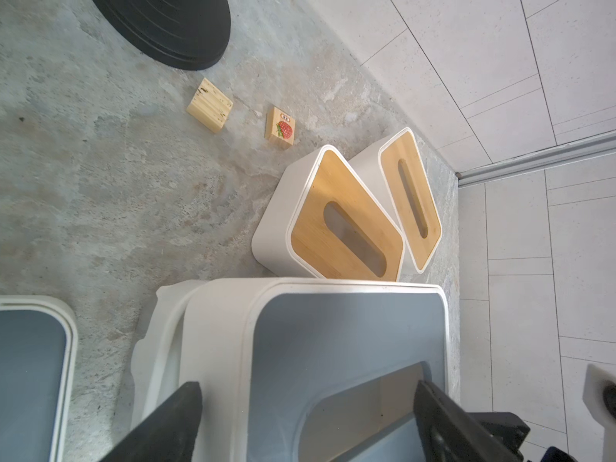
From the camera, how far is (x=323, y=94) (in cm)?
35.5

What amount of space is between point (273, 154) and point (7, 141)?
193 mm

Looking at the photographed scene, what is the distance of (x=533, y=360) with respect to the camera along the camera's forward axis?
1.784 ft

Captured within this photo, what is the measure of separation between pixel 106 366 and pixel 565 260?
78.8 cm

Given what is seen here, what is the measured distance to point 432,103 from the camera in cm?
51.3

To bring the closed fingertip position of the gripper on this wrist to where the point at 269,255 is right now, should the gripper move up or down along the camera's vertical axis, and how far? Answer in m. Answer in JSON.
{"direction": "up", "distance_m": 0.033}

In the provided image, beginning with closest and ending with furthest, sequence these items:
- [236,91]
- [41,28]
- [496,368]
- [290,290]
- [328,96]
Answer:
[290,290]
[41,28]
[236,91]
[328,96]
[496,368]

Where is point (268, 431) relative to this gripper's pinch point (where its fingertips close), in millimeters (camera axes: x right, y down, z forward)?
(-15, 13, -3)

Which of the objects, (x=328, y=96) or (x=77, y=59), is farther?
(x=328, y=96)

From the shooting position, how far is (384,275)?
0.303 metres

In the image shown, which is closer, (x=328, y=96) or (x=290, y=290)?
(x=290, y=290)

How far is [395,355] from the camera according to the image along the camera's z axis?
5.91 inches

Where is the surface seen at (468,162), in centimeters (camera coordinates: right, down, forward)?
(41.7, -16.5, 67.5)

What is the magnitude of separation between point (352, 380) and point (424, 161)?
52.9 centimetres

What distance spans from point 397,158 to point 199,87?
10.06 inches

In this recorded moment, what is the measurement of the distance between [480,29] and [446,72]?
7.2cm

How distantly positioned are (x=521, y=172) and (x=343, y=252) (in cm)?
64.7

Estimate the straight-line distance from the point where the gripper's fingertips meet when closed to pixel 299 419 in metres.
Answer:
0.021

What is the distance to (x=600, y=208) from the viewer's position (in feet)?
1.735

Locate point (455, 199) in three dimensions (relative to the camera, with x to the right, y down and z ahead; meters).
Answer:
(0.377, -0.074, 0.663)

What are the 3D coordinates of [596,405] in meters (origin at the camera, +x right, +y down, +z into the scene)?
(0.184, 0.104, 0.158)

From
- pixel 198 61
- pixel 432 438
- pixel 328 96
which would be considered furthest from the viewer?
pixel 328 96

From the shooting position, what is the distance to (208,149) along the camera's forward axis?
0.238 metres

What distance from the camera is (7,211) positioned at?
152 millimetres

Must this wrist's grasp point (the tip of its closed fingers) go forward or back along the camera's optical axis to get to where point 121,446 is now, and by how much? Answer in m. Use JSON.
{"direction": "back", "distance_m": 0.031}

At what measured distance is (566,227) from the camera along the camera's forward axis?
1.837 feet

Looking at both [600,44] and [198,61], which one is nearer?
[198,61]
